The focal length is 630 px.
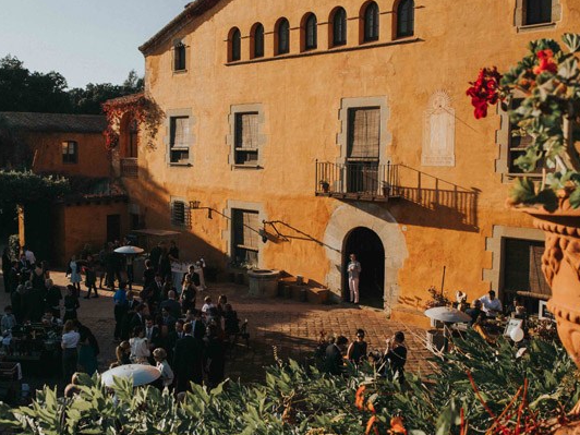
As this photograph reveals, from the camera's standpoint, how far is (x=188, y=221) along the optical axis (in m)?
22.9

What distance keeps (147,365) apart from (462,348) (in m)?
5.23

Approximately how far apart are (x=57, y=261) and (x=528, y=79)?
77.7 ft

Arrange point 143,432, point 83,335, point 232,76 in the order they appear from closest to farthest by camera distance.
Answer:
point 143,432 → point 83,335 → point 232,76

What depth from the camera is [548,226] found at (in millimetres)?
2701

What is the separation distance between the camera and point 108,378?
7.52m

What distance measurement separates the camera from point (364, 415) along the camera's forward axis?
12.6ft

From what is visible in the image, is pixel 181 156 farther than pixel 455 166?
Yes

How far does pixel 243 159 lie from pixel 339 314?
6533mm

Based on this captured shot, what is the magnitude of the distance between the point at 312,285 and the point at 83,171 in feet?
67.7

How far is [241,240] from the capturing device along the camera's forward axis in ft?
70.5

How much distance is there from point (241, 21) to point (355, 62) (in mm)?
4911

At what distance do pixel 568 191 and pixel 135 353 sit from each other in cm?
883

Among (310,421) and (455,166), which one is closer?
(310,421)

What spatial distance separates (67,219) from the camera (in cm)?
2375

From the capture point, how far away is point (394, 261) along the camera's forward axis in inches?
693

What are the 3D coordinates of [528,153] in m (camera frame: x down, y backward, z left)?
(-0.27, -2.73, -0.99)

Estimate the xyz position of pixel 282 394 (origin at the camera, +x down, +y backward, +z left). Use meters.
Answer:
(1.26, -4.56, 0.06)

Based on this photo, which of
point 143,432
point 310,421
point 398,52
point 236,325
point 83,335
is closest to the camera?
point 143,432

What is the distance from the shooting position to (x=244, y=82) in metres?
20.8

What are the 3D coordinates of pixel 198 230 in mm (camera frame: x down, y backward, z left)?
(468, -22567, 3279)

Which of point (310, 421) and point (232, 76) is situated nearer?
point (310, 421)

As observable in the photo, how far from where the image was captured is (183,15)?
72.6 ft
